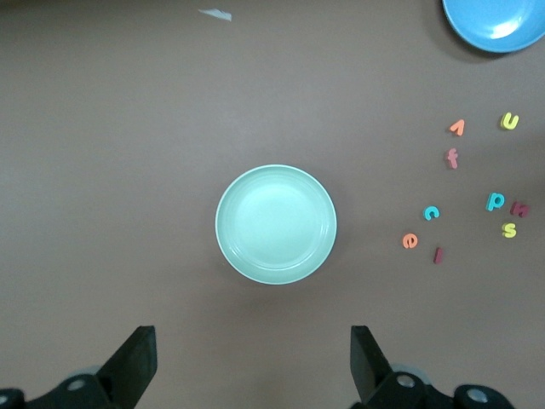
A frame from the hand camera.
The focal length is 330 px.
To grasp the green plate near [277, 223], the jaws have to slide right.
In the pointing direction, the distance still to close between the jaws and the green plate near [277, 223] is 15.5 inches.
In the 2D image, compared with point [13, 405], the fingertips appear higher.
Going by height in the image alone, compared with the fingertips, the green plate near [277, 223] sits higher.
